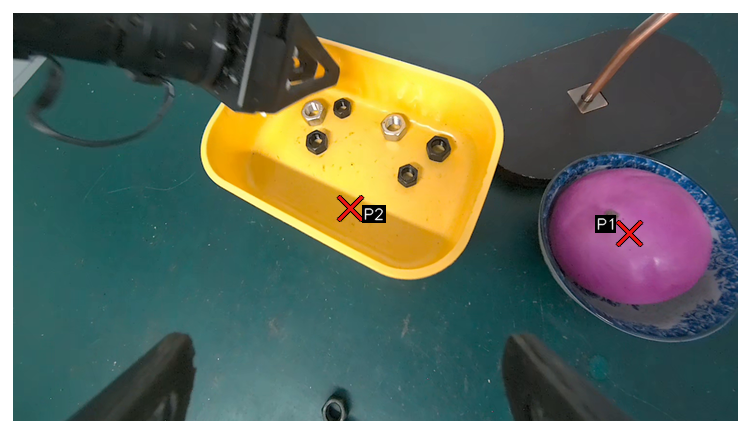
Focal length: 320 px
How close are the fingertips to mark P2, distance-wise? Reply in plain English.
The gap is 22.2 cm.

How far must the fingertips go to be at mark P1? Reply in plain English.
Something like 20.8 cm.

